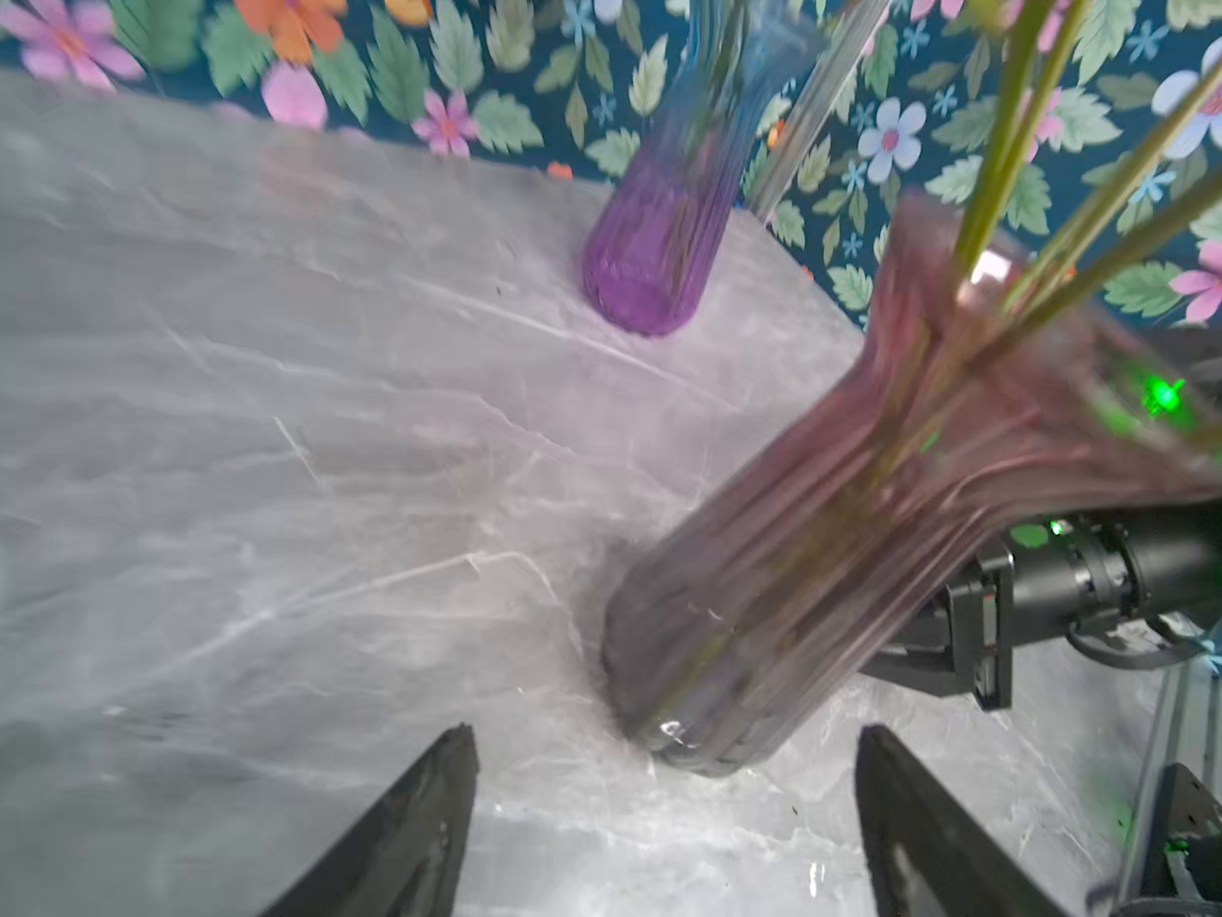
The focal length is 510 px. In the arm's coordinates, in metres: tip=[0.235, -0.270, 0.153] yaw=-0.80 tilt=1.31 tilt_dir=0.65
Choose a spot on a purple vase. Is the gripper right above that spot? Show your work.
Purple vase: at (651, 246)
Spot straight below the gripper: (499, 901)
Error right in the image ≈ 0.010 m
Error up in the image ≈ 0.352 m
Image right, in the arm's axes = (cos(yaw), sin(yaw)) = (cos(-0.80), sin(-0.80)) = (0.697, -0.717)
Image up, in the arm's axes = (-sin(yaw), cos(yaw)) = (0.717, 0.697)
Move = error right × image right + error up × image up = 0.010 × (0.697, -0.717) + 0.352 × (0.717, 0.697) = (0.259, 0.238) m
Goal = tip + move = (0.235, -0.270) + (0.259, 0.238) = (0.494, -0.032) m
Distance to move = √(0.259² + 0.238²) = 0.352 m
Lined up (within 0.02 m)? 0.352 ≥ 0.02, so no
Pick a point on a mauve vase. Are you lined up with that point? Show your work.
Mauve vase: at (809, 558)
Spot straight below the gripper: (499, 901)
Error right in the image ≈ 0.058 m
Error up in the image ≈ 0.069 m
Image right, in the arm's axes = (cos(yaw), sin(yaw)) = (cos(-0.80), sin(-0.80)) = (0.697, -0.717)
Image up, in the arm's axes = (-sin(yaw), cos(yaw)) = (0.717, 0.697)
Move = error right × image right + error up × image up = 0.058 × (0.697, -0.717) + 0.069 × (0.717, 0.697) = (0.090, 0.007) m
Goal = tip + move = (0.235, -0.270) + (0.090, 0.007) = (0.325, -0.263) m
Distance to move = √(0.090² + 0.007²) = 0.090 m
Lined up (within 0.02 m)? 0.090 ≥ 0.02, so no
